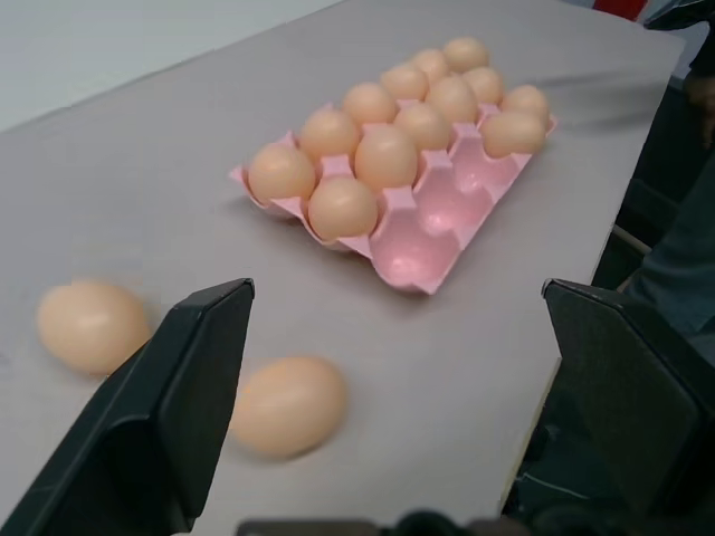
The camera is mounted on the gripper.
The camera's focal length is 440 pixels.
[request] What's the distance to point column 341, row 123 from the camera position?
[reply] approx. 0.265 m
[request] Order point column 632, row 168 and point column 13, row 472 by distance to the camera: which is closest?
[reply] point column 13, row 472
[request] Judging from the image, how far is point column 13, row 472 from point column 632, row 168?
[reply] approx. 0.435 m
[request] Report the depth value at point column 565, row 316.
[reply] approx. 0.094 m
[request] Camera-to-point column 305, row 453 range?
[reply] approx. 0.180 m
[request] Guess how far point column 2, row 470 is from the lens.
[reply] approx. 0.161 m
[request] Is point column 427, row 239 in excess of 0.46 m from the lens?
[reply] no
